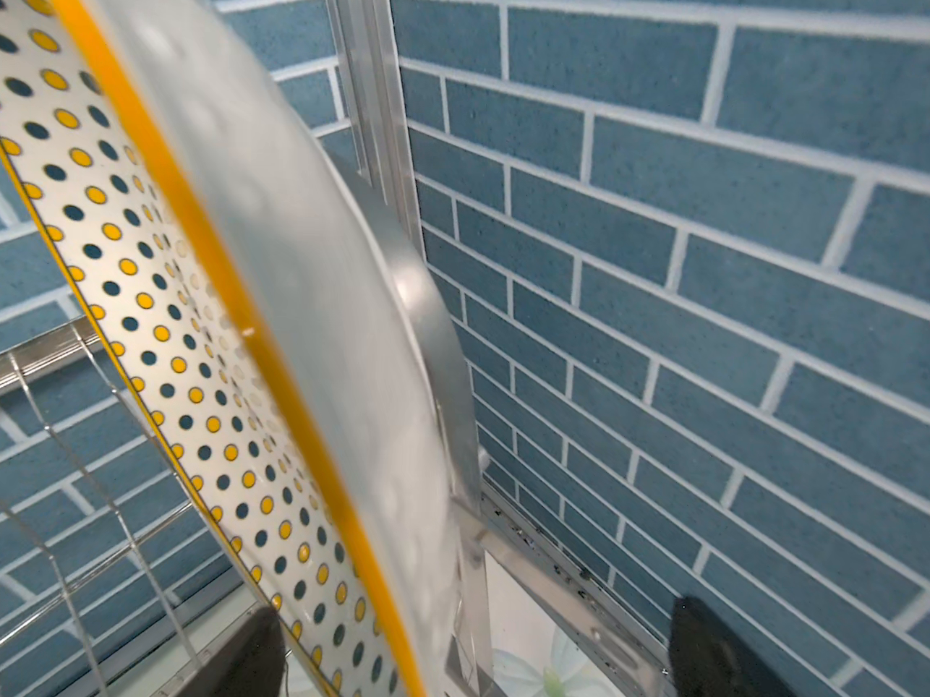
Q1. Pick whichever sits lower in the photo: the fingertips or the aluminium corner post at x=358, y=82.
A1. The fingertips

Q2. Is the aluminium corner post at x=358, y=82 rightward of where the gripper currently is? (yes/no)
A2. No

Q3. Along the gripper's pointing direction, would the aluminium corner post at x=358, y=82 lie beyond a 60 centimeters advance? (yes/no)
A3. No

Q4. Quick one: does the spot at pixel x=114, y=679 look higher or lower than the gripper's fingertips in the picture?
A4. Lower

